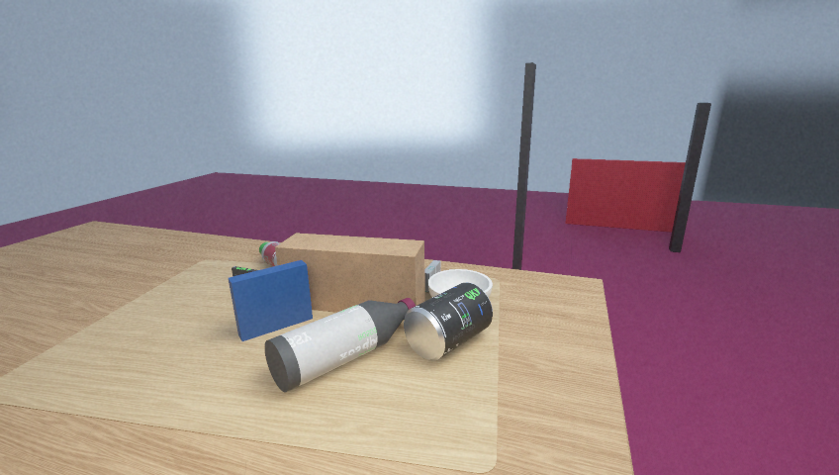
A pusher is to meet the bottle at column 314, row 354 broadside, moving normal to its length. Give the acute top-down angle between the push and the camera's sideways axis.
Roughly 49°

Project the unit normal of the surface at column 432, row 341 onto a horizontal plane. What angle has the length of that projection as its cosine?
Roughly 0°

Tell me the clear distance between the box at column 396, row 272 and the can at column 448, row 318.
Roughly 3.9 centimetres

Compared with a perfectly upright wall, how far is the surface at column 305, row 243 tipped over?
Roughly 89°

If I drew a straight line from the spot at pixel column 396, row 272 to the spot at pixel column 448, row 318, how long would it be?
Roughly 13.0 centimetres

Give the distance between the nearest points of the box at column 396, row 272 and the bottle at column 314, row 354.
Roughly 0.9 centimetres

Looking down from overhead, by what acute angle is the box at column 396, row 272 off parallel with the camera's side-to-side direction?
Roughly 12°

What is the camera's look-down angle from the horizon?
Roughly 20°

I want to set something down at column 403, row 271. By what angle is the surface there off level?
Roughly 90°

